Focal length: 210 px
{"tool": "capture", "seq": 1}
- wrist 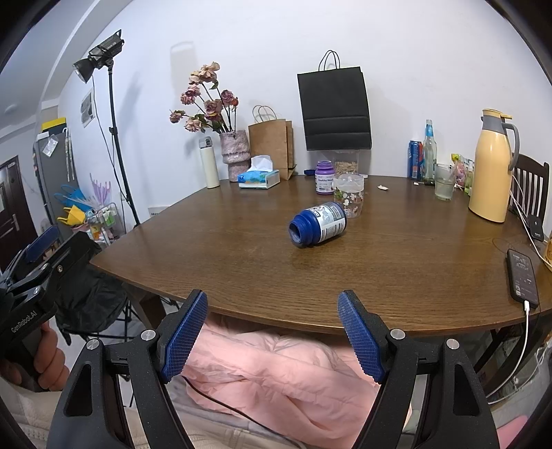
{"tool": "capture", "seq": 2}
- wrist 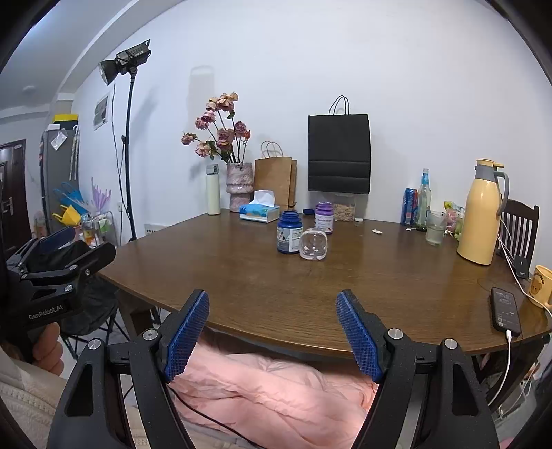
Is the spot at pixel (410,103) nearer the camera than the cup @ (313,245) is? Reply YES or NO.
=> NO
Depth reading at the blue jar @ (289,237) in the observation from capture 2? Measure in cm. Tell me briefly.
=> Looks like 51.4 cm.
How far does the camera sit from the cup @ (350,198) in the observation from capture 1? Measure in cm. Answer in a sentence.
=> That's 44.3 cm.
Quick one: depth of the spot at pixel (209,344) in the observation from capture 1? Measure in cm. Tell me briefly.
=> Depth: 27.6 cm.
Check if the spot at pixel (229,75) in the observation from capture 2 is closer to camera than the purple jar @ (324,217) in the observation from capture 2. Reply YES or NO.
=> NO
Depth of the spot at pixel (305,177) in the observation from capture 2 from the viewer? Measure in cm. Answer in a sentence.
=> It's roughly 97.2 cm from the lens.
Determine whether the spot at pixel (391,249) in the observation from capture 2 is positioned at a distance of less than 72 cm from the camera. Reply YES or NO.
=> YES
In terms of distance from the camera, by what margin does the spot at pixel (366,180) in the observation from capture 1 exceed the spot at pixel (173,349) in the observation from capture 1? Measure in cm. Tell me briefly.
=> 69.0 cm more distance.
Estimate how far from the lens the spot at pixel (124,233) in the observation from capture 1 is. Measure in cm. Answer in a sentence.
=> I'd say 172.9 cm.
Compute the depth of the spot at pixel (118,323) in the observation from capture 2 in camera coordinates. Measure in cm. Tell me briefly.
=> Depth: 98.3 cm.
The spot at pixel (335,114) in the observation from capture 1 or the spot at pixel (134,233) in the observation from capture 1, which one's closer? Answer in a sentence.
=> The spot at pixel (134,233) in the observation from capture 1 is closest.
